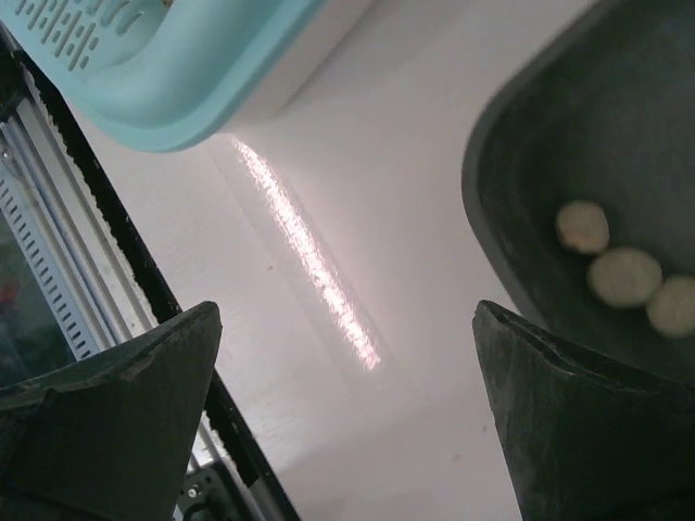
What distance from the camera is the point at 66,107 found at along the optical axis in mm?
411

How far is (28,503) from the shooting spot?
0.209ft

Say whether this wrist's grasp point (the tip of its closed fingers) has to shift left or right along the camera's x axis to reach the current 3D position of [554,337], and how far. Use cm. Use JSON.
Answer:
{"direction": "right", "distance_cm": 5.3}

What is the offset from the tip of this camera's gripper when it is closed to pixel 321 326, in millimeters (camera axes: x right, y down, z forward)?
(-20, 34, 179)

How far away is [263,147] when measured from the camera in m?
0.328

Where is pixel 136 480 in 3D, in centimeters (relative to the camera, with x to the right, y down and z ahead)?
(-4.6, 4.7, 8.9)

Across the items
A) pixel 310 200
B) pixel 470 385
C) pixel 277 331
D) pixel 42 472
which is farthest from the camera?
pixel 277 331

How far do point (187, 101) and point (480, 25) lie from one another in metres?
0.182

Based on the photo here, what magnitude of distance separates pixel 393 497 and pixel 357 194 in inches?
9.16

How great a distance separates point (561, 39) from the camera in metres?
0.192

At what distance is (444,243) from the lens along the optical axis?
0.285 m

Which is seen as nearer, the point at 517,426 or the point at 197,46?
the point at 517,426

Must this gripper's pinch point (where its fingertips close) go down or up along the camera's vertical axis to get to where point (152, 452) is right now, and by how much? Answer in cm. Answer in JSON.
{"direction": "down", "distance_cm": 2.7}

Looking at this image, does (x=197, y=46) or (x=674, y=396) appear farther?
(x=197, y=46)

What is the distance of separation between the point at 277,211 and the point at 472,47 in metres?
0.177

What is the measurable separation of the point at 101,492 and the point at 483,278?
243mm

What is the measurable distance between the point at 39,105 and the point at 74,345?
246 mm

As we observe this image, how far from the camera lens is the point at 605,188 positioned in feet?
0.800

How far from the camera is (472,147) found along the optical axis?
0.214 m

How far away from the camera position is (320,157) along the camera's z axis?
31.1 centimetres

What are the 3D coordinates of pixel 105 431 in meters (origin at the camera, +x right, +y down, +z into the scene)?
(-0.046, 0.032, 0.078)

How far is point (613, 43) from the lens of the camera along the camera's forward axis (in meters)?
0.221

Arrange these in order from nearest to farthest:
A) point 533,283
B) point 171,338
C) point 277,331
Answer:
point 171,338
point 533,283
point 277,331

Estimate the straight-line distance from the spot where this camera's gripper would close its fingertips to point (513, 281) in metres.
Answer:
0.105

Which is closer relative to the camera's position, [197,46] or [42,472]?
[42,472]

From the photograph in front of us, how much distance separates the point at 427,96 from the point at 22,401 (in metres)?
0.268

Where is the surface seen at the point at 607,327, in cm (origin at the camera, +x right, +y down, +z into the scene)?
(15.3, 4.0, 25.0)
